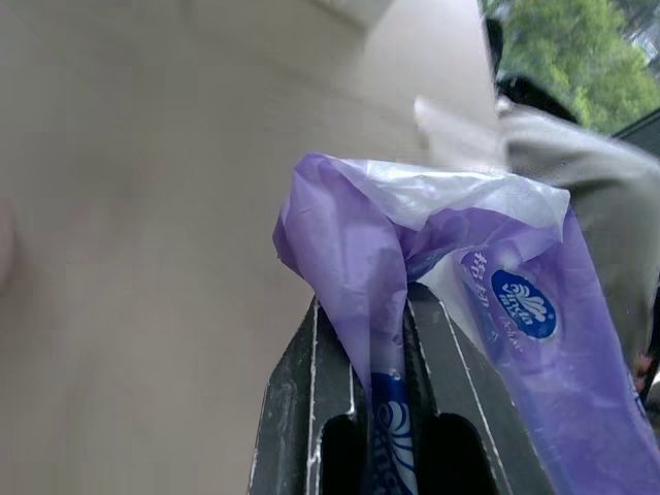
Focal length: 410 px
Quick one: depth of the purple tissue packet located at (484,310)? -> 4.6 in
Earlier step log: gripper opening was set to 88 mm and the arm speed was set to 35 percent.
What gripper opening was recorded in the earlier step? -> The gripper opening was recorded as 88 mm.
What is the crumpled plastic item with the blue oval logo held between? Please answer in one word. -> Jaws
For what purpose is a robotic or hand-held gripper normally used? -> A gripper is normally used to grasp, hold and move objects.
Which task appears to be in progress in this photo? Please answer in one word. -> Grasping
